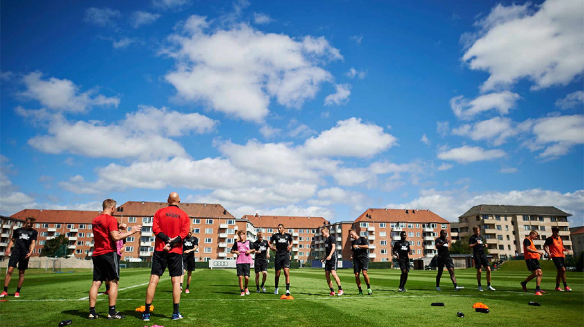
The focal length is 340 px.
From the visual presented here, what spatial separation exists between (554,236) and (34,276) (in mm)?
34275

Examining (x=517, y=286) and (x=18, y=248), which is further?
(x=517, y=286)

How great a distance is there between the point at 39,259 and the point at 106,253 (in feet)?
200

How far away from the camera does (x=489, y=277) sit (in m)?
12.4

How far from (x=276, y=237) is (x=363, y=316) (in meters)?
5.30

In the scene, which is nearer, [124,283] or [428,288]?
[428,288]

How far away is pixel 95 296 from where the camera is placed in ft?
22.1

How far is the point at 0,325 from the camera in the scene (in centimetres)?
611

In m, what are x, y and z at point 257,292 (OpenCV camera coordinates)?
(-1.26, 4.78, 12.39)

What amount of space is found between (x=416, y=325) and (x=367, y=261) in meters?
6.08

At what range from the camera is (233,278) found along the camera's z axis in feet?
78.8

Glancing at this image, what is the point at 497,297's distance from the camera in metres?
10.6

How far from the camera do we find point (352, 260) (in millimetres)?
12250

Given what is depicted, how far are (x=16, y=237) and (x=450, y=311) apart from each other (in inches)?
512

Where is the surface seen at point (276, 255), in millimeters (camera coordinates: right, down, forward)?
(-564, 3290, 11938)

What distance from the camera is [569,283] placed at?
1741 cm

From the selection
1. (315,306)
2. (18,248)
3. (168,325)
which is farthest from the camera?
(18,248)

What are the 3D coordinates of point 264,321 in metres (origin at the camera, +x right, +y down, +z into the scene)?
(-0.53, 3.09, 6.57)

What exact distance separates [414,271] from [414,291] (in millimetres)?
34692

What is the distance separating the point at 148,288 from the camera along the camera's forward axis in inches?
265

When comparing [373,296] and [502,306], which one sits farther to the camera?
[373,296]

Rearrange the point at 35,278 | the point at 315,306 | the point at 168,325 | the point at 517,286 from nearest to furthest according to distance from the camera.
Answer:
the point at 168,325 → the point at 315,306 → the point at 517,286 → the point at 35,278

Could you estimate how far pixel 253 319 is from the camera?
6.70 m
